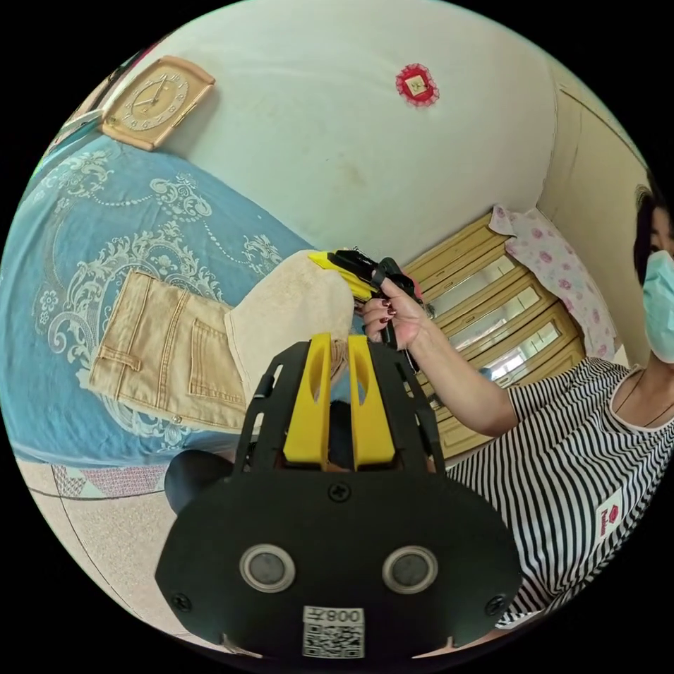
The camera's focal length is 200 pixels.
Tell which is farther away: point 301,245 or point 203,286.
point 301,245
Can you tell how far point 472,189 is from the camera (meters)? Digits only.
1.95
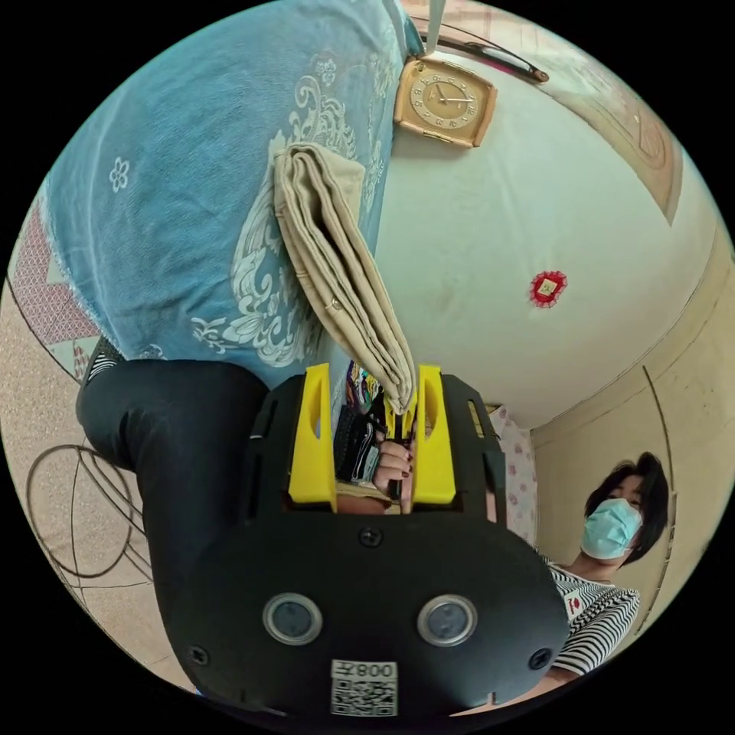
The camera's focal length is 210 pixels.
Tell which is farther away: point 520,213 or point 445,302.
point 445,302
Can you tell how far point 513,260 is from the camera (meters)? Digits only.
1.64
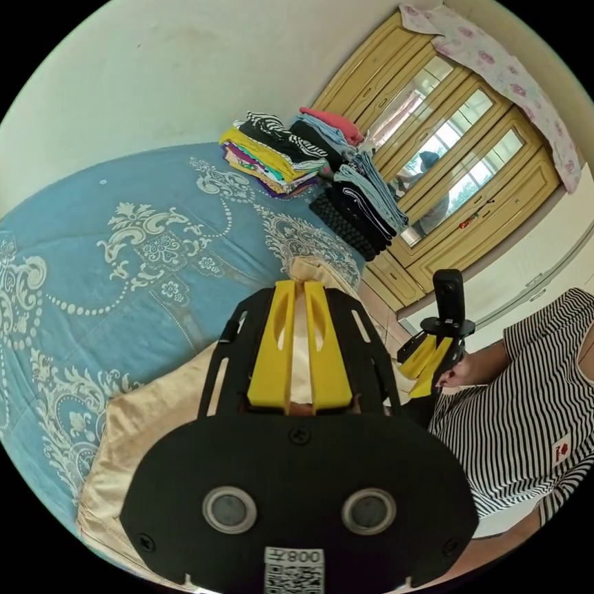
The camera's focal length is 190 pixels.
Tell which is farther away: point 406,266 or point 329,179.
point 406,266
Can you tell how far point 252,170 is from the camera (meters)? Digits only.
1.22
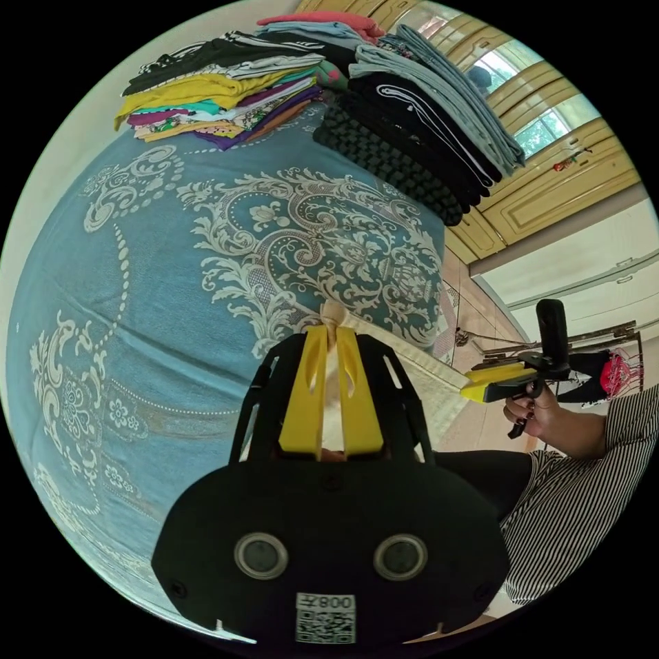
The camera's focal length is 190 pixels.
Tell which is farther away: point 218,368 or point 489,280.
point 489,280
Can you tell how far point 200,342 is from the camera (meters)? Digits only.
0.33
